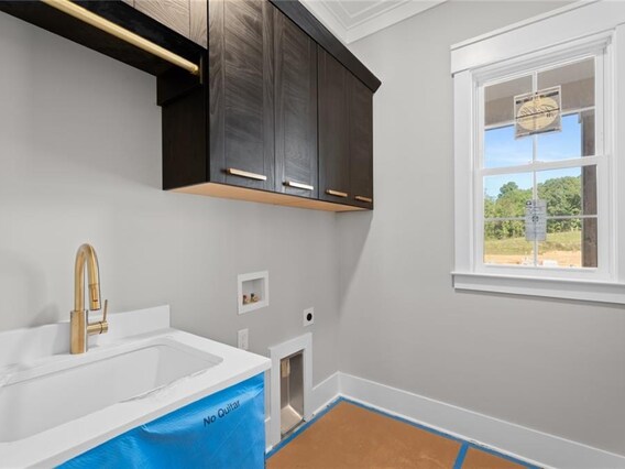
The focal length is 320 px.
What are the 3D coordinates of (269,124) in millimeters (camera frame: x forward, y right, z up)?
(1437, -198, 491)

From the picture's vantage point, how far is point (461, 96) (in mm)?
2049

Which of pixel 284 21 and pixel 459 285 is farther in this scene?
pixel 459 285

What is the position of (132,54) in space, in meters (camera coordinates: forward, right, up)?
(1.14, -0.65, 0.65)

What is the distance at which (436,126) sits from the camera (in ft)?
7.05

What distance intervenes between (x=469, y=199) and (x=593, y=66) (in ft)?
2.96

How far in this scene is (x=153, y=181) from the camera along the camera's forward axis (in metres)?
1.36

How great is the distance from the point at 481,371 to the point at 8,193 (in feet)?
8.01

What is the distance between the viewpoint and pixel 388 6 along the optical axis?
2275 millimetres

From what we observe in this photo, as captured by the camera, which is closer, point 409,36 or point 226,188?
point 226,188

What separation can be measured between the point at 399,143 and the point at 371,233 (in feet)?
2.20

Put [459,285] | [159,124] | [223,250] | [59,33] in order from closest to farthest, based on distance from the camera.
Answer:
[59,33]
[159,124]
[223,250]
[459,285]

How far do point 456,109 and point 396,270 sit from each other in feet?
3.64

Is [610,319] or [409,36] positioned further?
[409,36]

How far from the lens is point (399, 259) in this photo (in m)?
2.30

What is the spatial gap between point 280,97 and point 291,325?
1.38 m

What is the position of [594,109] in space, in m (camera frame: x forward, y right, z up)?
(1.79, 1.50, 0.67)

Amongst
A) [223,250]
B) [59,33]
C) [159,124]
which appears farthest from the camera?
[223,250]

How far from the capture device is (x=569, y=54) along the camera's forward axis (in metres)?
1.83

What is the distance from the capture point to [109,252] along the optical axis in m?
1.21

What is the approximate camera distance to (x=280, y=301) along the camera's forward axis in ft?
6.65

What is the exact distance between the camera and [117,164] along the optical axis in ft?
4.04

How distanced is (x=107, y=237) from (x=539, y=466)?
2467 mm
